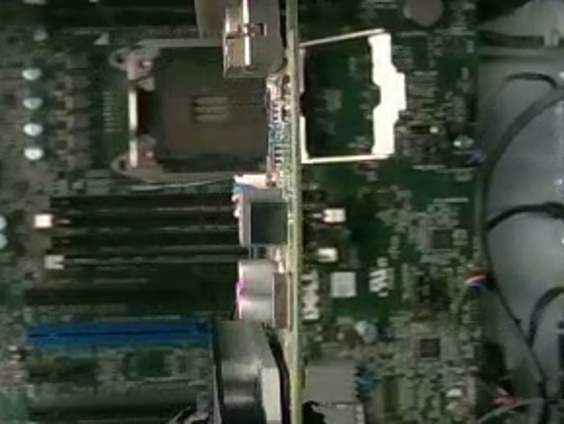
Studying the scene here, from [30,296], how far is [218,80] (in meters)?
0.150

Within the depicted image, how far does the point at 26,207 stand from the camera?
394mm

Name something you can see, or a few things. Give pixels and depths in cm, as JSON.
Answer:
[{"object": "gpu", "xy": [265, 386], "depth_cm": 13.2}, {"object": "board", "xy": [65, 189], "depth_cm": 39.6}, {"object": "CPU socket", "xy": [183, 104], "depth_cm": 40.0}]

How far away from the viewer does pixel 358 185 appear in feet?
1.356

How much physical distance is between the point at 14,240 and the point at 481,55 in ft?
0.887

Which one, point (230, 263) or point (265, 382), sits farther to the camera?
point (230, 263)

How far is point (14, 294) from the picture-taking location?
0.395m

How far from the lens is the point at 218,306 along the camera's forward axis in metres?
0.406

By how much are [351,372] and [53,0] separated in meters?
0.250

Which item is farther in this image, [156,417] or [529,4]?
[529,4]

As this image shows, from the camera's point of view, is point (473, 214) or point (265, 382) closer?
point (265, 382)

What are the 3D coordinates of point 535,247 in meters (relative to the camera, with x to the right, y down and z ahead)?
(0.140, 0.020, 0.437)

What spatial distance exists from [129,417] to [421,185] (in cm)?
19.9

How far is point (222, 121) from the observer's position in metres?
0.403

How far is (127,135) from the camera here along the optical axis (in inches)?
15.71

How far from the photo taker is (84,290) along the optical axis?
0.396 meters

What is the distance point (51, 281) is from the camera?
395mm

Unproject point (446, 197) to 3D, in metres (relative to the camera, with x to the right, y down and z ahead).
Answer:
(0.087, -0.008, 0.419)
